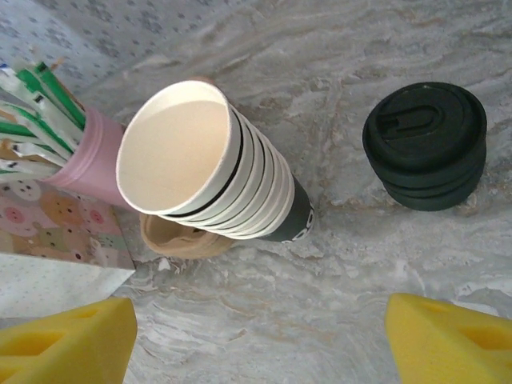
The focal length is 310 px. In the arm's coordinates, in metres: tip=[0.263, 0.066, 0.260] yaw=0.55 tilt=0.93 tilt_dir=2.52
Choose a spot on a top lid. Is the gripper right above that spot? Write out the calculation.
Top lid: pixel (424, 126)
Where the gripper would land: (382, 315)
Offset right in the picture: about 0.065 m
Offset up in the picture: about 0.133 m
Picture right, in the arm's axes = (cos(yaw), sin(yaw)) = (cos(0.55), sin(0.55)) = (0.853, 0.523)
Picture up, in the arm's axes = (-sin(yaw), cos(yaw)) = (-0.523, 0.853)
Move = offset right * picture right + offset up * picture up = 0.065 * (0.853, 0.523) + 0.133 * (-0.523, 0.853) = (-0.014, 0.147) m
New position = tip + move = (0.263, 0.066) + (-0.014, 0.147) = (0.249, 0.213) m
Distance to move = sqrt((-0.014)^2 + 0.147^2) = 0.148 m
Lined up (within 0.02 m)? 0.148 >= 0.02, so no
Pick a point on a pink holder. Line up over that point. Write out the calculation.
Pink holder: pixel (88, 174)
Where the gripper would land: (382, 315)
Offset right in the picture: about -0.280 m
Offset up in the picture: about 0.158 m
Picture right, in the arm's axes = (cos(yaw), sin(yaw)) = (cos(0.55), sin(0.55)) = (0.853, 0.523)
Picture up, in the arm's axes = (-sin(yaw), cos(yaw)) = (-0.523, 0.853)
Move = offset right * picture right + offset up * picture up = -0.280 * (0.853, 0.523) + 0.158 * (-0.523, 0.853) = (-0.321, -0.012) m
New position = tip + move = (0.263, 0.066) + (-0.321, -0.012) = (-0.058, 0.054) m
Distance to move = sqrt((-0.321)^2 + (-0.012)^2) = 0.321 m
Lined up before the move (within 0.02 m)? 0.321 >= 0.02, so no
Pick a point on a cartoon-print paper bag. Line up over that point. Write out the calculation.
Cartoon-print paper bag: pixel (65, 256)
Where the gripper would land: (382, 315)
Offset right in the picture: about -0.333 m
Offset up in the picture: about 0.071 m
Picture right, in the arm's axes = (cos(yaw), sin(yaw)) = (cos(0.55), sin(0.55)) = (0.853, 0.523)
Picture up, in the arm's axes = (-sin(yaw), cos(yaw)) = (-0.523, 0.853)
Move = offset right * picture right + offset up * picture up = -0.333 * (0.853, 0.523) + 0.071 * (-0.523, 0.853) = (-0.321, -0.114) m
New position = tip + move = (0.263, 0.066) + (-0.321, -0.114) = (-0.058, -0.048) m
Distance to move = sqrt((-0.321)^2 + (-0.114)^2) = 0.341 m
Lined up before the move (within 0.02 m)? 0.341 >= 0.02, so no
